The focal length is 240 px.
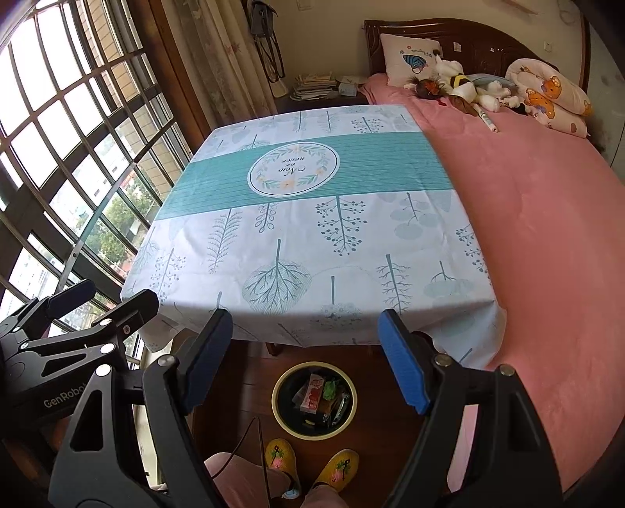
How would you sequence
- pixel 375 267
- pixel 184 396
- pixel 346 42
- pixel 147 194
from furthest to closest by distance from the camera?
pixel 346 42 > pixel 147 194 > pixel 375 267 > pixel 184 396

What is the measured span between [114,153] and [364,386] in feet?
3.92

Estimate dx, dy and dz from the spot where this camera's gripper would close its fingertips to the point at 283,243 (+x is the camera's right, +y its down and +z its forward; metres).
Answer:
(-0.037, -0.039, 0.247)

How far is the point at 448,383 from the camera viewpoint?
0.199 ft

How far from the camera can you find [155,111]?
29.03 inches

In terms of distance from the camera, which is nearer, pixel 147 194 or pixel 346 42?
pixel 147 194

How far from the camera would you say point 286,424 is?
0.53m

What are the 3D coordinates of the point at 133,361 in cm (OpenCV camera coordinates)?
(-58.1, 39.0, 58.0)

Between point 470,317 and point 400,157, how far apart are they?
0.34 metres

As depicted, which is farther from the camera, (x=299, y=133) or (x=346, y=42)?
(x=346, y=42)

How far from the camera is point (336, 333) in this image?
13.67 inches

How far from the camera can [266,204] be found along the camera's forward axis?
0.44 meters

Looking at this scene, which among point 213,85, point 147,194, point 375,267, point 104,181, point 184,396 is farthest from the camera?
point 213,85

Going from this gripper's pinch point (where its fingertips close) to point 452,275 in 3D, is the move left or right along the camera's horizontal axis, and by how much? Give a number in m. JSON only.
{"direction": "right", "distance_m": 0.200}

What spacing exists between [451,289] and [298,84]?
1414mm

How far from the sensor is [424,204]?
37.0cm

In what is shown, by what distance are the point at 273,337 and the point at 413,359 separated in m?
0.36

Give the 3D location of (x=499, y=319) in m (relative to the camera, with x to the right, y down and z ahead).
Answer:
(0.287, 0.110, 0.259)

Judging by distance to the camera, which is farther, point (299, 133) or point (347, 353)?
point (347, 353)

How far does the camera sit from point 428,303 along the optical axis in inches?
10.75

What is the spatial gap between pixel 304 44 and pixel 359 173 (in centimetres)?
136.5

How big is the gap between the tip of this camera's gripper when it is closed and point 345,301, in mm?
180

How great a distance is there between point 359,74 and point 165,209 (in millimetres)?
1517

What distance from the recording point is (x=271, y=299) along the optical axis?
0.32 metres

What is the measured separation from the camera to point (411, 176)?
415 millimetres

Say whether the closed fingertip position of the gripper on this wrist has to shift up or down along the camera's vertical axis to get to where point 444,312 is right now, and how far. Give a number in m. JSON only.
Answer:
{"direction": "down", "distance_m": 0.052}

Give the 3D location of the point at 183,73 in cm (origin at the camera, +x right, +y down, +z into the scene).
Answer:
(-52.9, -73.8, 73.5)
